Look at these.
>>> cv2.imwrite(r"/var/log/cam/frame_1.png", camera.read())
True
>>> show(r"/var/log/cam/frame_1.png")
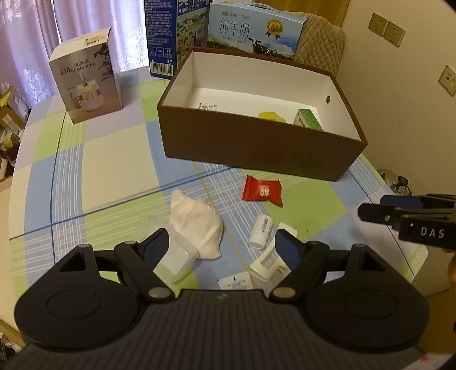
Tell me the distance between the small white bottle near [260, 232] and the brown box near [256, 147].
About 13 cm apart.
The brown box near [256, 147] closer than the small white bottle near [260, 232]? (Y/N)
N.
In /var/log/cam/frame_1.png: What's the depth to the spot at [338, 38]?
68 cm from the camera.
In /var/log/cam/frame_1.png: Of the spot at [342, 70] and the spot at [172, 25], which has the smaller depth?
The spot at [172, 25] is closer.
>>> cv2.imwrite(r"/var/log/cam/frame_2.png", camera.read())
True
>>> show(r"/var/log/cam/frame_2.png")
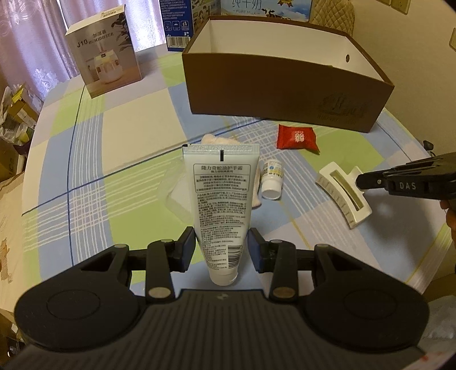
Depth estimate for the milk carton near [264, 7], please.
Roughly 45 cm from the viewpoint.
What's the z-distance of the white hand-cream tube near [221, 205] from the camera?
About 13 cm.
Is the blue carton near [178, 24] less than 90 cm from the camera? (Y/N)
Y.
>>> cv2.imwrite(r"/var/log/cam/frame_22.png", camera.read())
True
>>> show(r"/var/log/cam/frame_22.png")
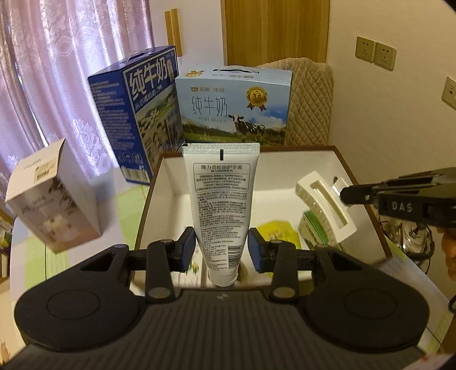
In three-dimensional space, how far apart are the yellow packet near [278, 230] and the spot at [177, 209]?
21 cm or so.
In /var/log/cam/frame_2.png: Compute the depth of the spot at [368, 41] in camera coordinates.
The depth is 64 cm.
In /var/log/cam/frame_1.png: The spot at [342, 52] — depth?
Maybe 75 cm.
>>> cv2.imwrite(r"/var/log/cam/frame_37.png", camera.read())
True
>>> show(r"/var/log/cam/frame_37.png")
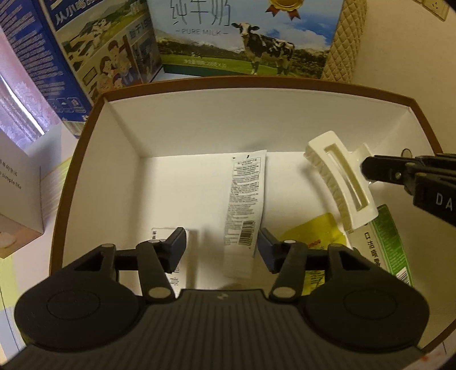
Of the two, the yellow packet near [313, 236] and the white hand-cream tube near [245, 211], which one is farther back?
the white hand-cream tube
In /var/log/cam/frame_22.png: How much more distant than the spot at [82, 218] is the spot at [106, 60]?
About 62 cm further away.
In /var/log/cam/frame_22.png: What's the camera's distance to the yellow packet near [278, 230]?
36 cm or so.
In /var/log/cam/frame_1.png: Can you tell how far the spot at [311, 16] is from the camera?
58 cm, roughly.
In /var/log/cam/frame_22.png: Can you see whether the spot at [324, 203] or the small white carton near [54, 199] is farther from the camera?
My answer is the small white carton near [54, 199].
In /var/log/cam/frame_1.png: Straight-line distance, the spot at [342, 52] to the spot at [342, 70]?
The distance is about 9 cm.
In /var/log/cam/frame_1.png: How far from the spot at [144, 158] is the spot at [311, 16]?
Looks like 79 cm.
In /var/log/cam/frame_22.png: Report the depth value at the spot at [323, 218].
Estimated at 21 cm.
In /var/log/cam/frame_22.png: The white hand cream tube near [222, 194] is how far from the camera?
It's about 12 cm away.
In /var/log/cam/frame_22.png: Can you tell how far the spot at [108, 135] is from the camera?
It's 40 cm away.
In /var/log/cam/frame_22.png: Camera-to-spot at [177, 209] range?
Roughly 43 cm.
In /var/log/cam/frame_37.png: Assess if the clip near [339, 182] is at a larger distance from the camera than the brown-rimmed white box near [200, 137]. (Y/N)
N.
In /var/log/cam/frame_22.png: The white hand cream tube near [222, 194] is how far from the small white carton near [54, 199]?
approx 33 cm
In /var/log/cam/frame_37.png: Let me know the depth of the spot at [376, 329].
The camera is 4 cm from the spot at [376, 329].
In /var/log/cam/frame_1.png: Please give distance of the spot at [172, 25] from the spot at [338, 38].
The distance is about 74 cm.
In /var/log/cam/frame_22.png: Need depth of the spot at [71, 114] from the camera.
I'd estimate 101 cm.
